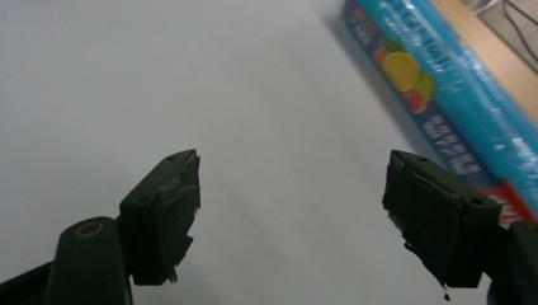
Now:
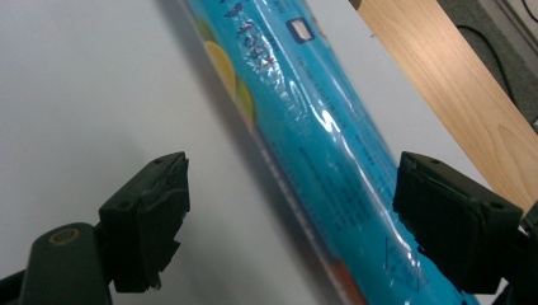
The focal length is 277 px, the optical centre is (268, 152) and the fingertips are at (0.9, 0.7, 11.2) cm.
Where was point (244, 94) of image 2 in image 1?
[424, 86]
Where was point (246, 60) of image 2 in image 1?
[430, 59]
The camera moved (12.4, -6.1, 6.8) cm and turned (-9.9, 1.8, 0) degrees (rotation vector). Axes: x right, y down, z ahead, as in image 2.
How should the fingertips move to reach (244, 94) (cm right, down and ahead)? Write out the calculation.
Same point in image 1: (424, 86)
Lens distortion: small
With the camera's turn undone = (424, 86) rotated by (9.9, -1.8, 0) degrees = (421, 34)
Disparity in x = 421 - 244 = 177 px
Pixels from centre = 421 - 268 = 153 px
Depth = (focal length * move right - pixels from centre * move ahead) / disparity = (277 * 12.4 - 153 * 6.8) / 177 = (3434.8 - 1040.4) / 177 = 2394.4 / 177 = 13.5 cm
Right of the camera = (x - centre x) * depth / focal length = (244 - 268) * 13.5 / 277 = -1.2 cm
Down from the camera = (y - centre y) * depth / focal length = (94 - 152) * 13.5 / 277 = -2.8 cm
Offset = (right, down, depth) - fingertips = (-1.2, -2.8, 13.5) - (0.9, 0.7, 11.2) = (-2.1, -3.5, 2.3) cm
Would the fingertips close on that exact spot? no
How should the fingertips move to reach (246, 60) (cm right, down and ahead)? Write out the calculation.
Same point in image 1: (430, 59)
Lens distortion: small
With the camera's turn undone = (430, 59) rotated by (9.9, -1.8, 0) degrees = (430, 4)
Disparity in x = 430 - 246 = 184 px
Pixels from centre = 430 - 268 = 162 px
Depth = (focal length * move right - pixels from centre * move ahead) / disparity = (277 * 12.4 - 162 * 6.8) / 184 = (3434.8 - 1101.6) / 184 = 2333.2 / 184 = 12.7 cm
Right of the camera = (x - centre x) * depth / focal length = (246 - 268) * 12.7 / 277 = -1.0 cm
Down from the camera = (y - centre y) * depth / focal length = (60 - 152) * 12.7 / 277 = -4.2 cm
Offset = (right, down, depth) - fingertips = (-1.0, -4.2, 12.7) - (0.9, 0.7, 11.2) = (-1.9, -4.9, 1.5) cm
Would the fingertips close on that exact spot? no
